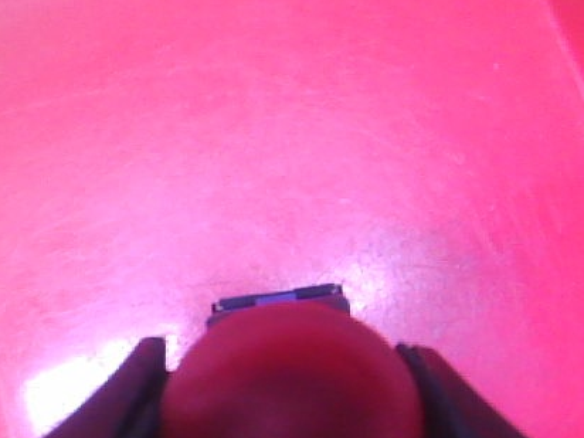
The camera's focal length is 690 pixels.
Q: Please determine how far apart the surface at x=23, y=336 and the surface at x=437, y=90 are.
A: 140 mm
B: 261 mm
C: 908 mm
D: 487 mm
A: A
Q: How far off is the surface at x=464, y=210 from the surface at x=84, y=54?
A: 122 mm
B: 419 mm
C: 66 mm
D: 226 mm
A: A
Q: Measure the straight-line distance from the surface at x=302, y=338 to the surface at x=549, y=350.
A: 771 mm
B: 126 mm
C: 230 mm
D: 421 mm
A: B
